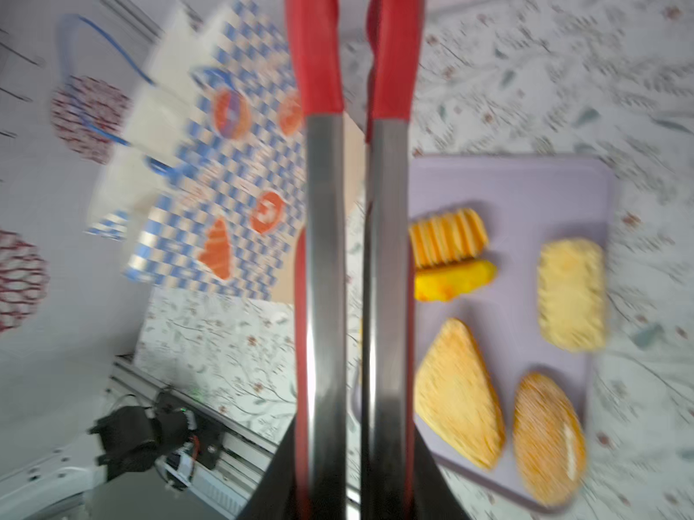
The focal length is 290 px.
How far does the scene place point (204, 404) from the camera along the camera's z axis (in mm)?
574

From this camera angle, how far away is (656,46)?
0.338 m

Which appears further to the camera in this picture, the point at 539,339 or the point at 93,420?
the point at 93,420

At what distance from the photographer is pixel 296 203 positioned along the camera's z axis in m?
0.392

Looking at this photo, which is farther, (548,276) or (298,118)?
(298,118)

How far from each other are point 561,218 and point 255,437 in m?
0.555

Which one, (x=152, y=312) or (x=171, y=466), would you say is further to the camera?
(x=152, y=312)

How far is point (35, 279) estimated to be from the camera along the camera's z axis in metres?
0.602

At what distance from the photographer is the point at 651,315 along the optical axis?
11.81 inches

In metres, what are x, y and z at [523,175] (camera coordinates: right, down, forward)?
(0.235, -0.106, 0.378)

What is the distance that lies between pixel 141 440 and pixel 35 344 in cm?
37.2

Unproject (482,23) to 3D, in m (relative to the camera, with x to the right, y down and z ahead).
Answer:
(0.217, -0.354, 0.449)

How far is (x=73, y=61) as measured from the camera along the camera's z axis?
1.994ft

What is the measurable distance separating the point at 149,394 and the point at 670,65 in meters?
1.001

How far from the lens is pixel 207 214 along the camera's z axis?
0.974 feet

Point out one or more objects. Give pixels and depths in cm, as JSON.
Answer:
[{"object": "lilac tray", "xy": [525, 189], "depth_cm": 37.4}]

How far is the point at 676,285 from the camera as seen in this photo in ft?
0.968

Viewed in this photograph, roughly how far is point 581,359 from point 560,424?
7.9 centimetres
